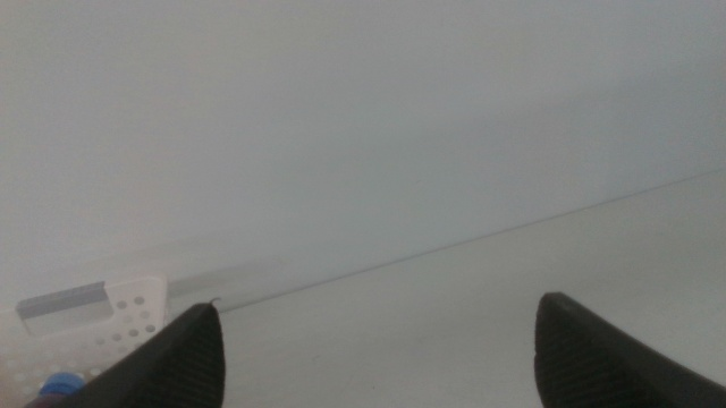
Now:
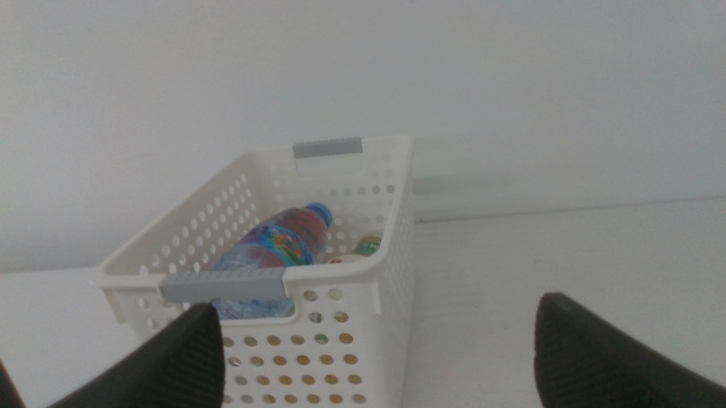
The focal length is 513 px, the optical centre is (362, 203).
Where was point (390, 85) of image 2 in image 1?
[133, 193]
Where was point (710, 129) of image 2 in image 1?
[445, 189]
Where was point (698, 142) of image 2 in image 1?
[436, 200]
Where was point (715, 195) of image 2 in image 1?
[455, 238]
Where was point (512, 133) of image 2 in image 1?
[275, 218]
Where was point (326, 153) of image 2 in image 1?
[62, 307]
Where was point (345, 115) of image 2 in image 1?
[83, 230]
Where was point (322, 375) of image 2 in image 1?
out of view
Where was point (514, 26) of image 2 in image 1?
[258, 123]
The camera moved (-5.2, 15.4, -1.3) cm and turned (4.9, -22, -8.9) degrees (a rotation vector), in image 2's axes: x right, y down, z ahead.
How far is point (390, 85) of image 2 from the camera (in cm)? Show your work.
In image 1: (133, 193)
Lens distortion: small
With the camera's turn undone = (133, 193) rotated by (-4.9, 22, 8.9) degrees = (344, 219)
Disparity in y = 219 − 85 = 134 px
Pixels from centre = 219 − 203 = 16 px
Depth = (focal length × move down − pixels from centre × move ahead) / disparity = (513 × 15.4 − 16 × (-1.3)) / 134 = (7900.2 − (-20.8)) / 134 = 7921 / 134 = 59.1 cm
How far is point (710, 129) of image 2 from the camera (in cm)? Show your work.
In image 1: (445, 189)
Lens distortion: small
With the camera's turn undone = (445, 189) rotated by (-4.9, 22, 8.9) degrees = (670, 267)
Disparity in y = 267 − 129 = 138 px
Pixels from centre = 267 − 203 = 64 px
Depth = (focal length × move down − pixels from centre × move ahead) / disparity = (513 × 15.4 − 64 × (-1.3)) / 138 = (7900.2 − (-83.2)) / 138 = 7983.4 / 138 = 57.9 cm
